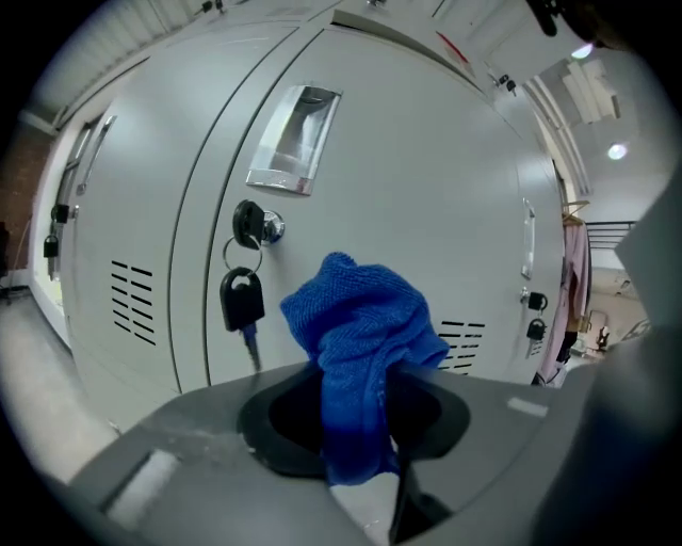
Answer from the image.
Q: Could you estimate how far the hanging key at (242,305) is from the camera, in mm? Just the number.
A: 58
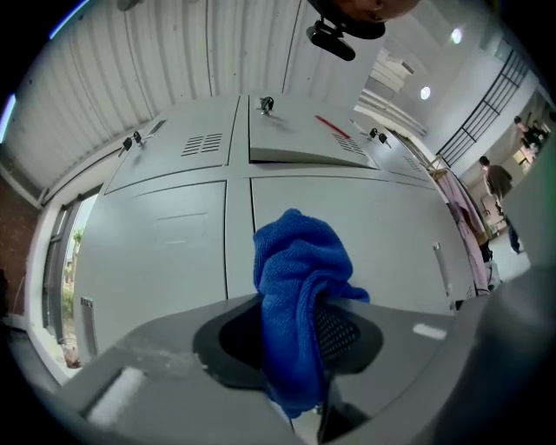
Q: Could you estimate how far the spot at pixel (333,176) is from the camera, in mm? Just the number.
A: 186
